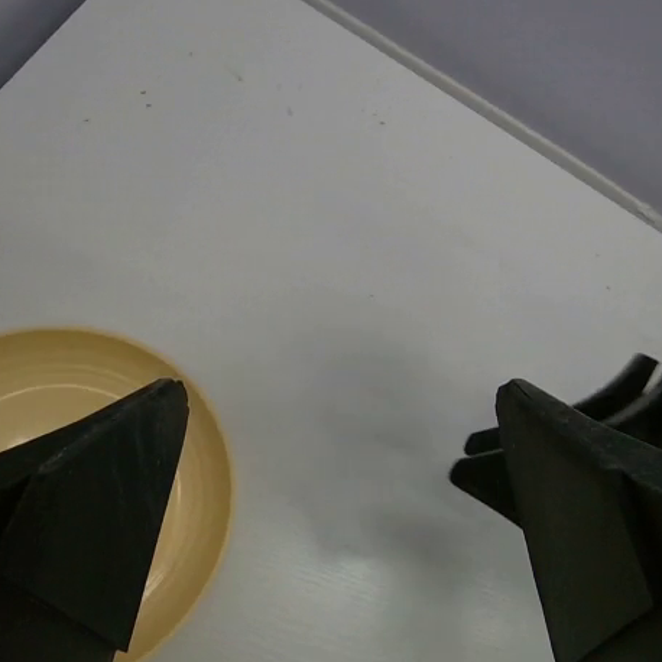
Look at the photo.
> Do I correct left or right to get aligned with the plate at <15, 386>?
left
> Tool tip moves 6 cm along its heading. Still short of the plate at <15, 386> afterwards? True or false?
true
